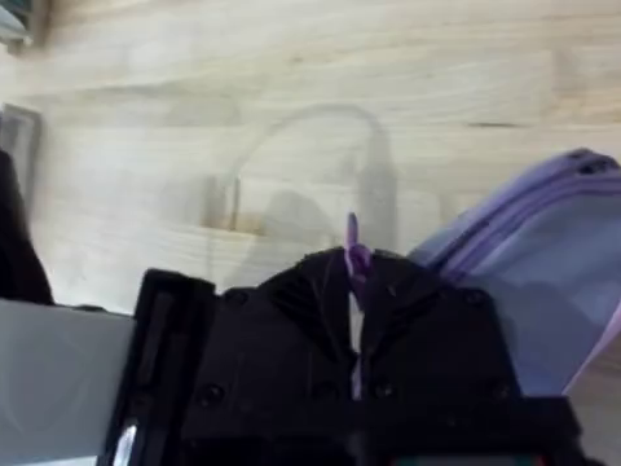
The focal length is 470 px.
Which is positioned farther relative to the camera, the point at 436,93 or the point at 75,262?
the point at 75,262

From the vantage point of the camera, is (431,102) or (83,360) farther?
(431,102)

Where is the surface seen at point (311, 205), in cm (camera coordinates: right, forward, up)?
(0.1, 36.8, 2.2)

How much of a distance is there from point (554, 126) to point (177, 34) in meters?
0.38

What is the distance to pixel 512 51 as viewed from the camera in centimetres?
28.5

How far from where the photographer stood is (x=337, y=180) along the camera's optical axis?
35.6 cm

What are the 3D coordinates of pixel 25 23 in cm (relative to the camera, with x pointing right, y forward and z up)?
(-37.5, 65.4, 27.7)

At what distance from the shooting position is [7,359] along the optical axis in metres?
0.17

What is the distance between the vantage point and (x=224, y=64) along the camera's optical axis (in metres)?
0.45

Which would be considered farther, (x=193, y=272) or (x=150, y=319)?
(x=193, y=272)

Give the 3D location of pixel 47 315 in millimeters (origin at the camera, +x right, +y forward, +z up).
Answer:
(-96, 182, -30)

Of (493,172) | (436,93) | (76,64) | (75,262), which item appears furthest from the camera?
(76,64)

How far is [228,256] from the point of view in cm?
41.6

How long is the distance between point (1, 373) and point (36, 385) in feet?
0.04

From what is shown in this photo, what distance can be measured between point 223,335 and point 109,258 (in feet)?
1.42

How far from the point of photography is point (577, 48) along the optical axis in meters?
0.26

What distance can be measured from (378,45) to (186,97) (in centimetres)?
21.3

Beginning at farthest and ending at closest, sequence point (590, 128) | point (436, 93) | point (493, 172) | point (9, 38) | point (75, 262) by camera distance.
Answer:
point (9, 38), point (75, 262), point (436, 93), point (493, 172), point (590, 128)

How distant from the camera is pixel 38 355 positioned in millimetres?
179

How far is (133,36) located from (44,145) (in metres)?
0.20

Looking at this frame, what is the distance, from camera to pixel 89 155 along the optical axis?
56.7 cm

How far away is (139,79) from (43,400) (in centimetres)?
42.0

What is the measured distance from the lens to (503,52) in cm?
28.8
